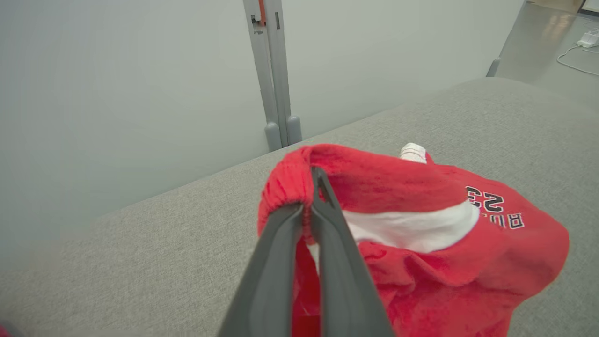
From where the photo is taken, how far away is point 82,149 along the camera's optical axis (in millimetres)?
462

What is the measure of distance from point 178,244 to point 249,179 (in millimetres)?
114

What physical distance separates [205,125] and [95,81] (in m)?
0.218

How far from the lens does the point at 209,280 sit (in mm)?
212

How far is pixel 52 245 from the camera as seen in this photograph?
0.850 ft

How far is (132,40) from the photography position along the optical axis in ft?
1.296

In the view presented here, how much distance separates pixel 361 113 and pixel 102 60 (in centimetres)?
67.9

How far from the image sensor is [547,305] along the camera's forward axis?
18.1cm

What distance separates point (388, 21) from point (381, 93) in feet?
0.716

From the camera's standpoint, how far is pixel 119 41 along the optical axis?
38.8 cm

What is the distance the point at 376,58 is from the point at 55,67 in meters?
0.720

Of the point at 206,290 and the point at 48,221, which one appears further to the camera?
the point at 48,221

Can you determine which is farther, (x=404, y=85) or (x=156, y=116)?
(x=404, y=85)

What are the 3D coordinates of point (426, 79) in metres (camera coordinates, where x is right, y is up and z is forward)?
(0.456, 0.286, 0.820)

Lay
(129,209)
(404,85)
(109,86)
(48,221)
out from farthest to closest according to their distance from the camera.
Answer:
(404,85) → (48,221) → (109,86) → (129,209)

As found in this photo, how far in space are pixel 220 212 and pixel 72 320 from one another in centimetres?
16.3

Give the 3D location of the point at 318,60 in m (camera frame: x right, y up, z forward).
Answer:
(0.046, 0.253, 0.584)

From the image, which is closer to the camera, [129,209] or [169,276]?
[169,276]

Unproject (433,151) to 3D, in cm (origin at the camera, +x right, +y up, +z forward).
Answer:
(19.2, 1.0, 32.8)

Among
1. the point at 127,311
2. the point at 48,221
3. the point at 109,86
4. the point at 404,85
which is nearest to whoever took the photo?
the point at 127,311

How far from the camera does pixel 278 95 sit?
593 millimetres

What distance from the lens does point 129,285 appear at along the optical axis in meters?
0.213

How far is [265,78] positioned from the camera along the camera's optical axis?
551 millimetres
